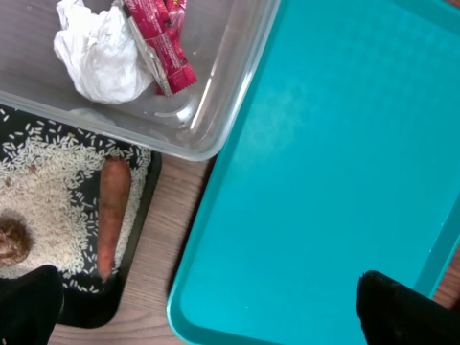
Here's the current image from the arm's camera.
Query: the carrot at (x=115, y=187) less than 30 centimetres from the end effector fingertips
Yes or no?
Result: Yes
